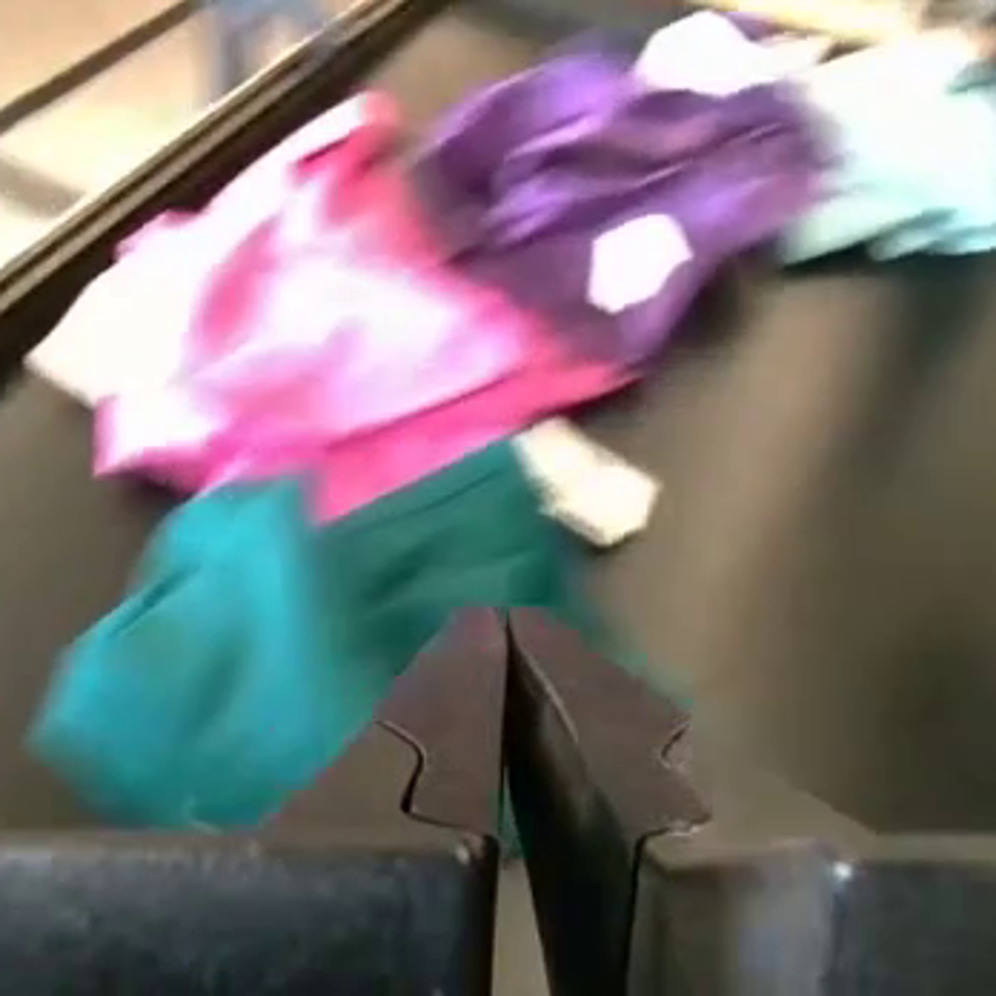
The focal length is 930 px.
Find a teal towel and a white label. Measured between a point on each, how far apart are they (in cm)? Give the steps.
Teal towel: at (928, 124), depth ≈ 45.5 cm
White label: at (636, 250), depth ≈ 38.6 cm
Gap across the image ≈ 18.1 cm
Depth gap = 45.5 − 38.6 = 6.9 cm
Total distance = √(gap across the image² + depth gap²) = √(18.1² + 6.9²) = 19.4 cm
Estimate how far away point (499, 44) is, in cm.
57.9
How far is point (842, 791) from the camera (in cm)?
28.1
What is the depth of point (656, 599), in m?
0.32
